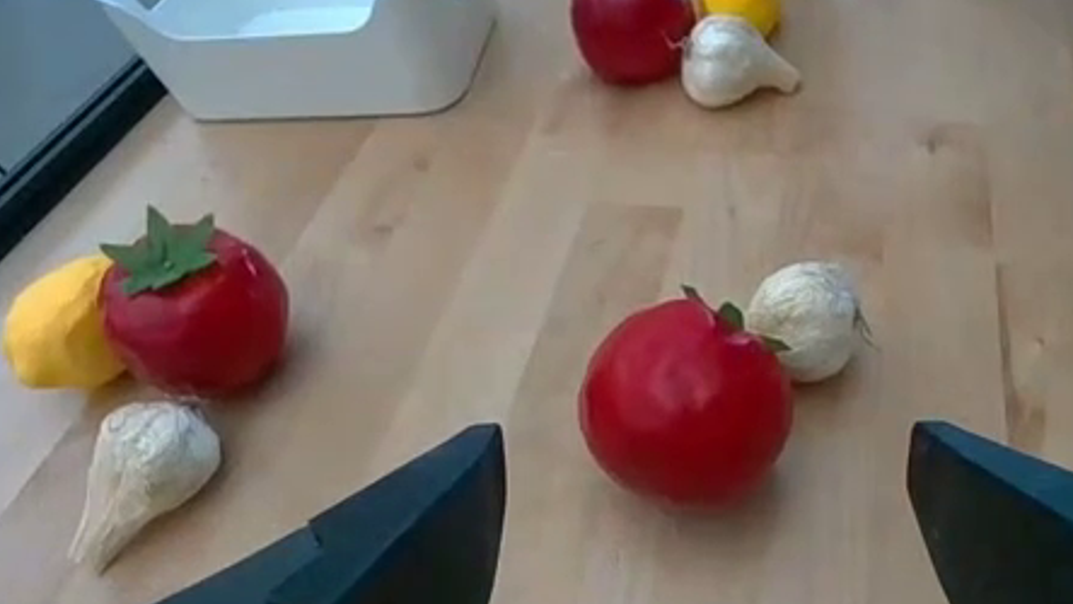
**Return the name of the smaller real object: the garlic bulb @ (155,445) or the red tomato @ (634,10).**
garlic bulb

**Someone wants to drag the yellow lemon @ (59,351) to the red tomato @ (634,10). Do they drag it right or left in the picture?**
right

**In image coordinates, is the red tomato @ (634,10) located right or left of the garlic bulb?**
right

**Is the red tomato @ (634,10) at a larger or smaller distance from the camera than the garlic bulb? Say farther or closer.**
farther

**is the red tomato @ (634,10) down or up from the yellow lemon in the photo? one word answer**
up

